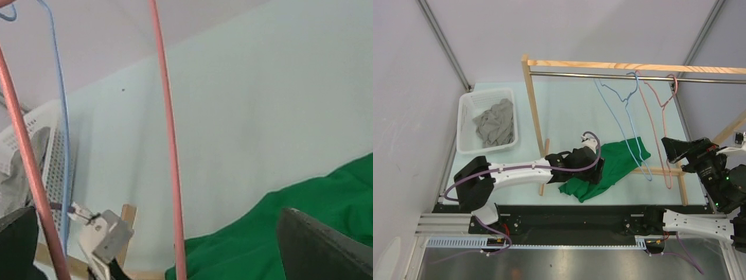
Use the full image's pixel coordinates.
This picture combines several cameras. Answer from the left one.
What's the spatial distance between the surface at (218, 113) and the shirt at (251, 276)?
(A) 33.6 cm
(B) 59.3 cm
A
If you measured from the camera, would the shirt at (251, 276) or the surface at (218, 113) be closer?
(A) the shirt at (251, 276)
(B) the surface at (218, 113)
A
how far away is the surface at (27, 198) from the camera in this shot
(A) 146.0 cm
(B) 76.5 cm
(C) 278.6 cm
B
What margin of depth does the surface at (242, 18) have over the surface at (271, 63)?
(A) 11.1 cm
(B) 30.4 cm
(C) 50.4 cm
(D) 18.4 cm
A
